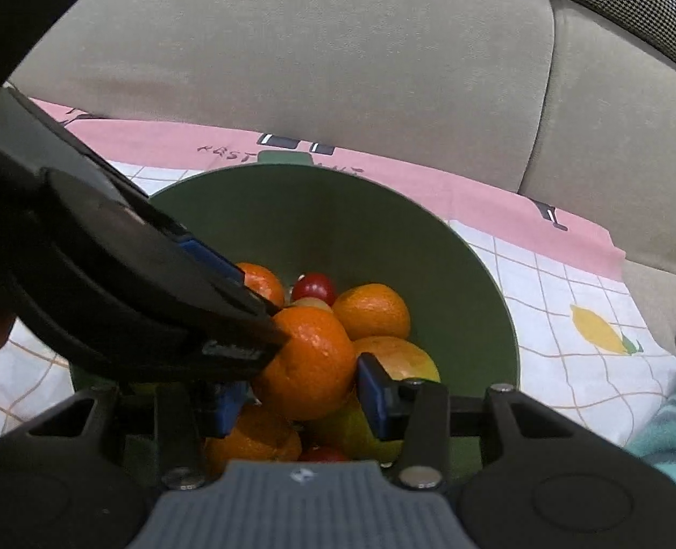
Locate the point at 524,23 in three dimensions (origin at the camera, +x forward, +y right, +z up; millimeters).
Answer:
(374, 229, 294)

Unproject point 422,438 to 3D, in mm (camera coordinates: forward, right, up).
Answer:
(72, 17, -32)

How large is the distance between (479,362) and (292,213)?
13.7 cm

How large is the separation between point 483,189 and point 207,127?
0.32 m

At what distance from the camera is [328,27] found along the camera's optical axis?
15.48 inches

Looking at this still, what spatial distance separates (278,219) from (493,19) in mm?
370

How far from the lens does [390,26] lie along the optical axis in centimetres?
38.8

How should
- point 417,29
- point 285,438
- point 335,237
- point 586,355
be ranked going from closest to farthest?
point 285,438
point 335,237
point 586,355
point 417,29

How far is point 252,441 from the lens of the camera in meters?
0.16

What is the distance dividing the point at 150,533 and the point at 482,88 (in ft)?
1.57

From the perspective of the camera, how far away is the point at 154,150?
372mm

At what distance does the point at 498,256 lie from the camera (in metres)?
0.34

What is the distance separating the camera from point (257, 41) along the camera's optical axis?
0.40 meters

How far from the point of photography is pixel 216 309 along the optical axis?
78 millimetres

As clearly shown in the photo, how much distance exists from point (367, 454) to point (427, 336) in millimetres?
80

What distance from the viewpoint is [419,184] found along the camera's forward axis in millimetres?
399

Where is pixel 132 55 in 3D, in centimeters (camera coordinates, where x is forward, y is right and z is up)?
(41.5, -25.9, 28.4)

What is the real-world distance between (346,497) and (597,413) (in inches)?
10.03

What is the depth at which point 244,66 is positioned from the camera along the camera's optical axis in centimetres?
41.6

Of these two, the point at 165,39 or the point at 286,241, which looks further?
the point at 165,39

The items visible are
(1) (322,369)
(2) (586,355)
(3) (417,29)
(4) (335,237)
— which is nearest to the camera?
(1) (322,369)

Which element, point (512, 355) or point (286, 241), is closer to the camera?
point (512, 355)

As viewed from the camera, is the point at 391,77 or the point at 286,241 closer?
the point at 286,241
